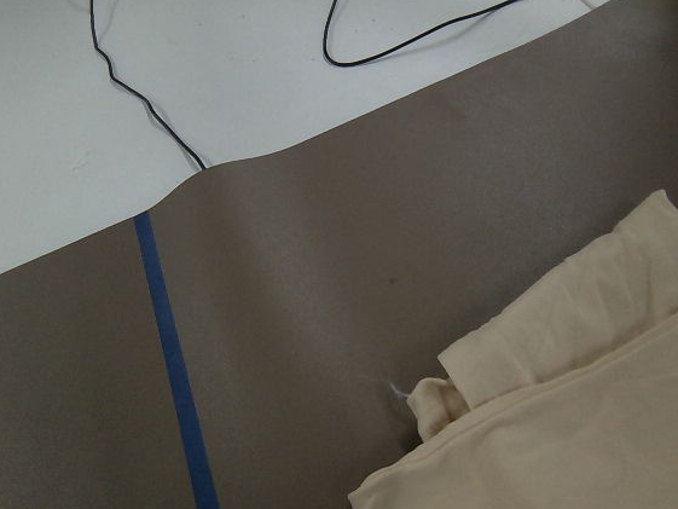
Operator: How much distance separates the camera from the surface at (x=649, y=208)?
(A) 270 millimetres
(B) 550 millimetres
Robot: (A)
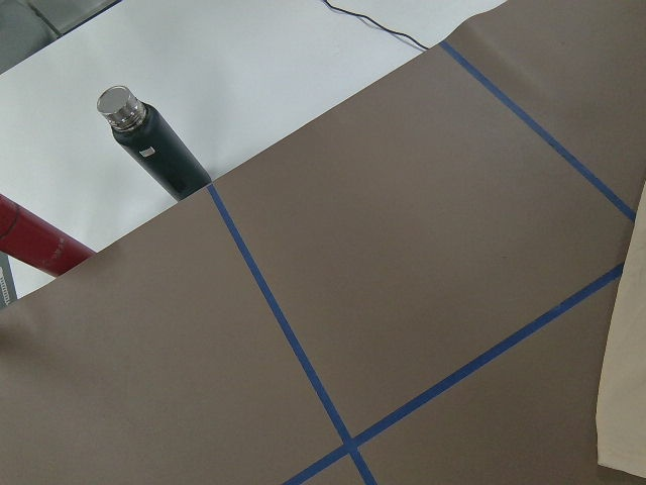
Operator: How much distance separates the camera from the surface at (x=606, y=126)?
(A) 1431 millimetres
(B) 580 millimetres
(C) 911 millimetres
(D) 369 millimetres
Robot: (B)
